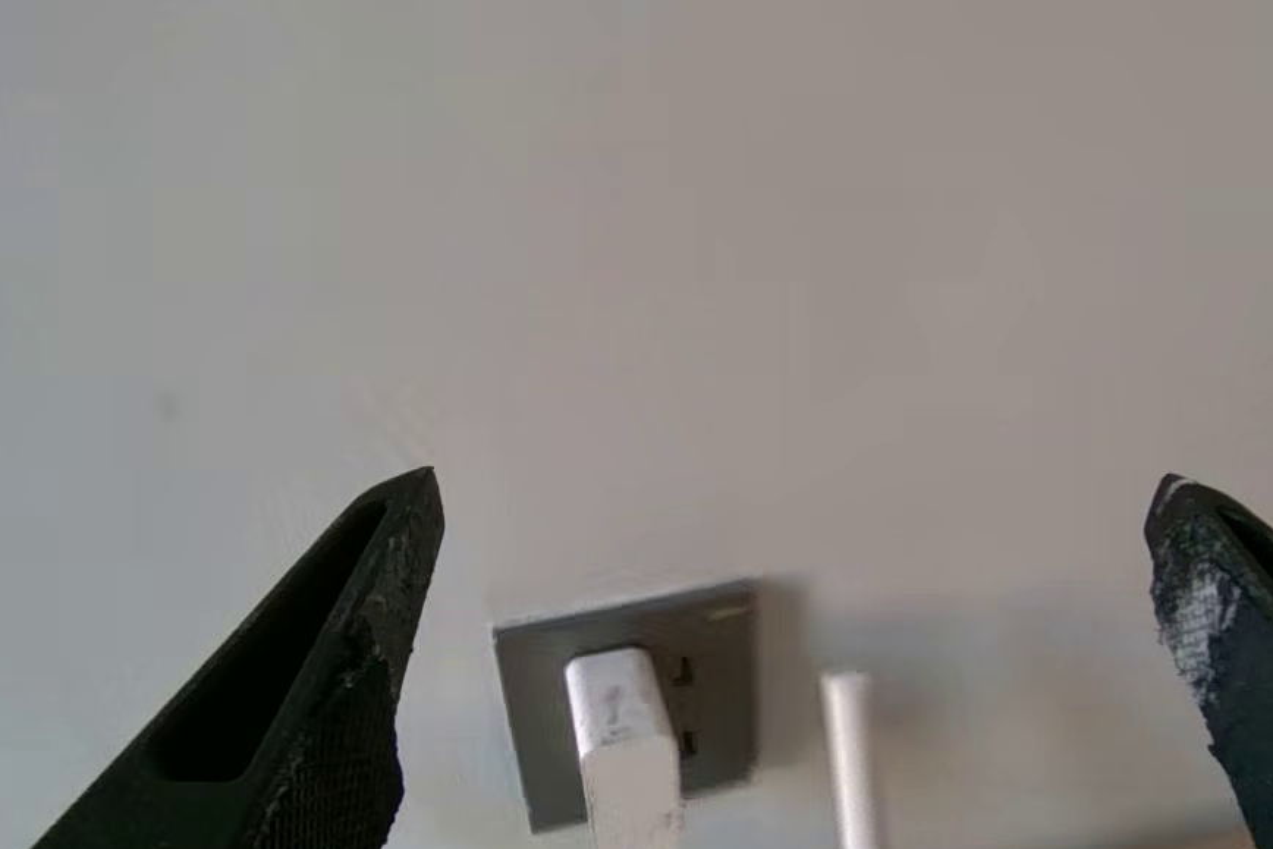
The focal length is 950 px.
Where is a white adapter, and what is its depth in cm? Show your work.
Position in the image: (621, 730)
Endpoints: (579, 769), (676, 753)
Span in pixels = √((676 - 579)² + (769 - 753)²) = 98 px
Real span ≈ 3.1 cm
Depth = focal length · real span / span in pixels = 950 · 3.1 / 98 = 30.1 cm
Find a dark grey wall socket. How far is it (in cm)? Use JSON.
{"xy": [692, 625], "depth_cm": 32.3}
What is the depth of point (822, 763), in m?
0.37
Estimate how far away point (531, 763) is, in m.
0.33
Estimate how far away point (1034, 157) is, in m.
0.28
